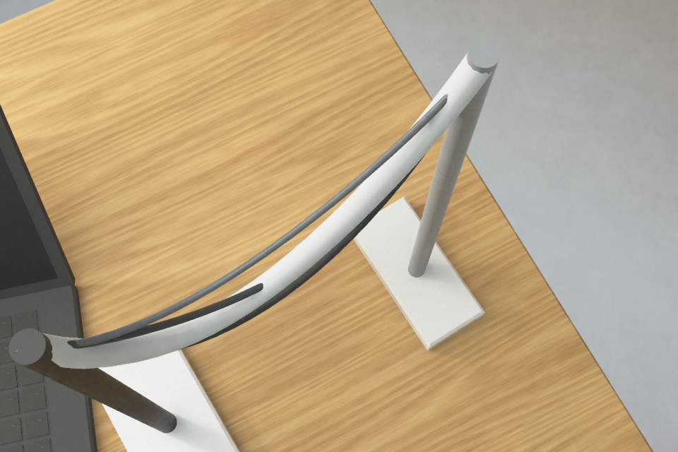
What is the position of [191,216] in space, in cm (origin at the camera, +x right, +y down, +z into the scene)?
(-11.6, -0.7, 67.0)

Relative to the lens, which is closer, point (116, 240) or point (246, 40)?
point (116, 240)

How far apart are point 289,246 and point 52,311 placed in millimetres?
183

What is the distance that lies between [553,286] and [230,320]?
3.618ft

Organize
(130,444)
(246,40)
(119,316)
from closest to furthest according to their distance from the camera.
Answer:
(130,444)
(119,316)
(246,40)

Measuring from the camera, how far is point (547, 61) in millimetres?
1604

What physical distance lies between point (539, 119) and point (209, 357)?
1080mm

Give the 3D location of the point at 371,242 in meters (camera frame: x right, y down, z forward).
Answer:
(0.024, 0.013, 0.647)

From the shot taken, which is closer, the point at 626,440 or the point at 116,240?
the point at 626,440

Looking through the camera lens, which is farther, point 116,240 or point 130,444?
point 116,240

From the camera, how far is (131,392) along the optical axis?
0.47 metres

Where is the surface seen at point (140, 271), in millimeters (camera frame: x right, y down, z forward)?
(-152, 35, 656)

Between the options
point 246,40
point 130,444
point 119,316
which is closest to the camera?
point 130,444

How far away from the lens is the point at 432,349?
636 mm

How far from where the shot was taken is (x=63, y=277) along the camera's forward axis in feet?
2.08

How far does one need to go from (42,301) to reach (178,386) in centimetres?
12.3

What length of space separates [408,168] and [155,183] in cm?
33.6

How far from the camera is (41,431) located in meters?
0.60

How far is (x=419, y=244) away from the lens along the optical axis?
56.9 cm

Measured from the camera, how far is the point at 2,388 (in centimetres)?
61.4

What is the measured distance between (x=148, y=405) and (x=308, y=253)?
158 mm

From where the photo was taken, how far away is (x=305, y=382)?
62.8 centimetres

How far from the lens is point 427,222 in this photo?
52.3 cm
